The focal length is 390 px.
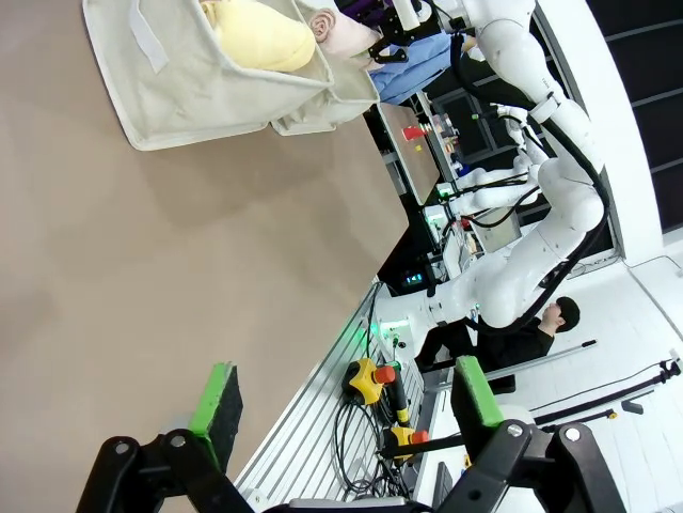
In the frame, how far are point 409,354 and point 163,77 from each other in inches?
36.98

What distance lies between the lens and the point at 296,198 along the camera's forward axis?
59.7 centimetres

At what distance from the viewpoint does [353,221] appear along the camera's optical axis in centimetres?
77.2

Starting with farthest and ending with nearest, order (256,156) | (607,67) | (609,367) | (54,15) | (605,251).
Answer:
(605,251) > (607,67) > (609,367) > (256,156) > (54,15)

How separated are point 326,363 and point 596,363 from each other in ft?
9.077

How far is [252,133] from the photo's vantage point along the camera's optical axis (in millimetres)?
544

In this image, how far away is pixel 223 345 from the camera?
371 millimetres

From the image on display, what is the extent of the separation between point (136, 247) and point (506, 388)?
2866 mm

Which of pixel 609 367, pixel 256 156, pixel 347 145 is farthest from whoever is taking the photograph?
pixel 609 367

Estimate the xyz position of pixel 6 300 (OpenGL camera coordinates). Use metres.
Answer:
(-0.227, -0.026, -0.191)

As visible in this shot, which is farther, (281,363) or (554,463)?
(281,363)

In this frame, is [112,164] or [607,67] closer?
[112,164]

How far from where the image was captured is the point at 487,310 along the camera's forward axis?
90.1 cm

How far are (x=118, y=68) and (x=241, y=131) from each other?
0.727 feet

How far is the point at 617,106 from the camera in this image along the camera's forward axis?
121.12 inches

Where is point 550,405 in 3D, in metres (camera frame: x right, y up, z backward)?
(1.523, -1.039, -2.405)

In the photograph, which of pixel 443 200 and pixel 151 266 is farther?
pixel 443 200

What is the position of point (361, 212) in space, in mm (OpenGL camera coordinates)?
(44, 109, -832)

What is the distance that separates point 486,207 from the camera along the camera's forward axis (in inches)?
80.06

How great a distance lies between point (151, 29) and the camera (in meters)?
0.278

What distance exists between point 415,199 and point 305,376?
165.4cm

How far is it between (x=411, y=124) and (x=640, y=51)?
300.5cm

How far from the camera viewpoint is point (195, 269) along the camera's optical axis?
0.369 meters
